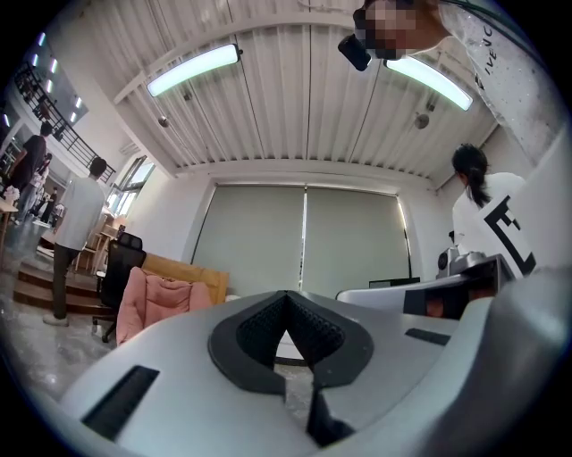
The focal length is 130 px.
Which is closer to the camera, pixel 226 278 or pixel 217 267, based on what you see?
pixel 226 278

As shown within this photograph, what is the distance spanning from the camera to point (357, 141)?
64.93 inches

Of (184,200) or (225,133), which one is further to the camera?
(184,200)

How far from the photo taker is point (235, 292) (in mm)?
1674

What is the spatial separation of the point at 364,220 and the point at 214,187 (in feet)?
9.041

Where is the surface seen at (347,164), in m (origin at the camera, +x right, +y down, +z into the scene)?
(1.074, -1.056, 2.039)

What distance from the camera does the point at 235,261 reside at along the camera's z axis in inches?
72.82

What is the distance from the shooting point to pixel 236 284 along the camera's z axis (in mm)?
1718

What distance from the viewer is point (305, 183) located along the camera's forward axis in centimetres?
223.1

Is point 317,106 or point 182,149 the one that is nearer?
point 317,106

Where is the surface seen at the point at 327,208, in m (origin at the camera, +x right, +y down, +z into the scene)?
(0.694, -0.294, 2.064)

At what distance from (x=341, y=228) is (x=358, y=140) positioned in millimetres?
1354

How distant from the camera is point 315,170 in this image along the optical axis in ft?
6.849

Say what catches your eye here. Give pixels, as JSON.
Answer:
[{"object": "armchair", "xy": [156, 299]}]

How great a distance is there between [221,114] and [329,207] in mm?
2118

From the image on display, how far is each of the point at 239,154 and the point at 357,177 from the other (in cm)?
207.7

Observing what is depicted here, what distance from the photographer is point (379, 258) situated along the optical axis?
1.686m

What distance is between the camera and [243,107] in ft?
4.495
